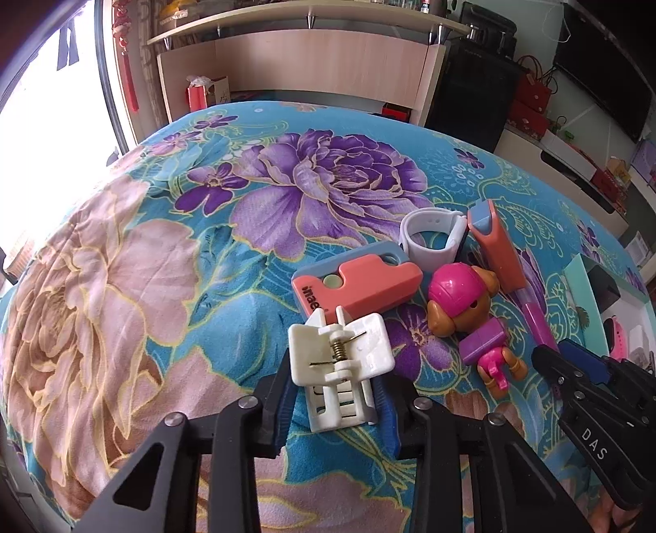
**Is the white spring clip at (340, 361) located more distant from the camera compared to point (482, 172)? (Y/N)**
N

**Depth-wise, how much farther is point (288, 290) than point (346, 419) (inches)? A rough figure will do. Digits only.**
2

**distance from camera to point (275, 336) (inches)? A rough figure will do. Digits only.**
5

